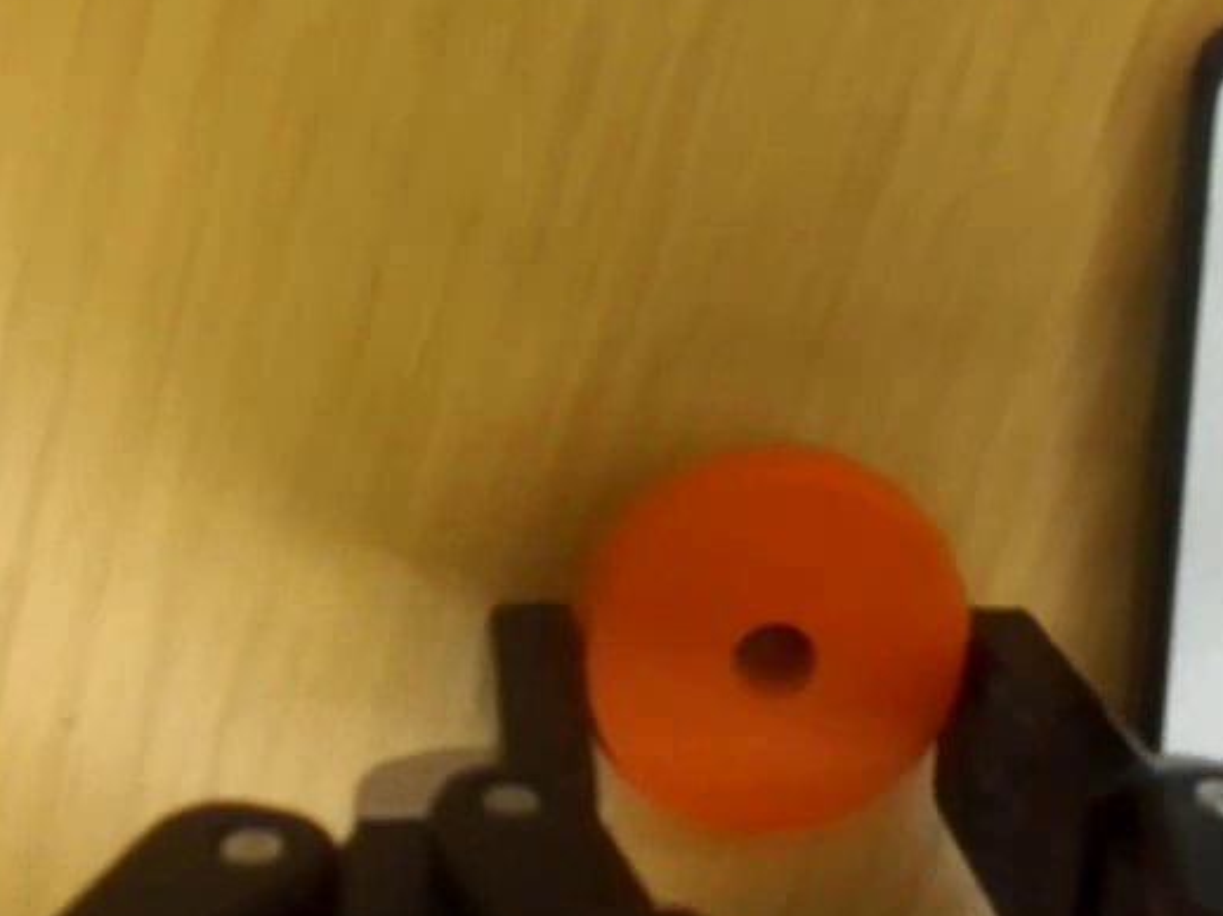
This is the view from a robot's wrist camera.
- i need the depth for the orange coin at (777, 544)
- About 6.0 inches.
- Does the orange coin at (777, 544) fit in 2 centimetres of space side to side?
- No
